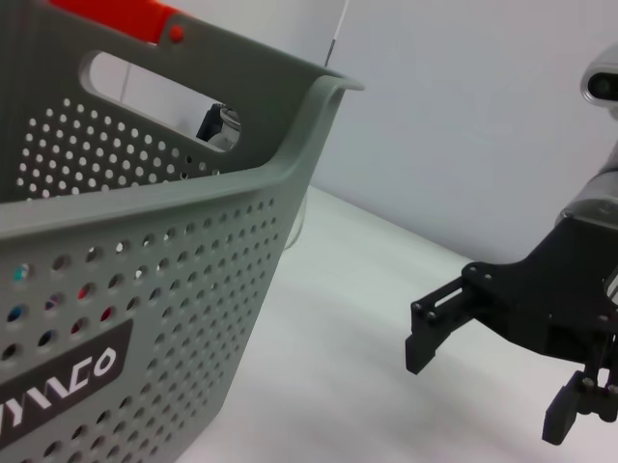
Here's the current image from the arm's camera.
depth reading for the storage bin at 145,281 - 17.0 cm
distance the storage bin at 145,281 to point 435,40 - 71.7 cm
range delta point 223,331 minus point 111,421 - 6.2 cm
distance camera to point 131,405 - 20.1 cm
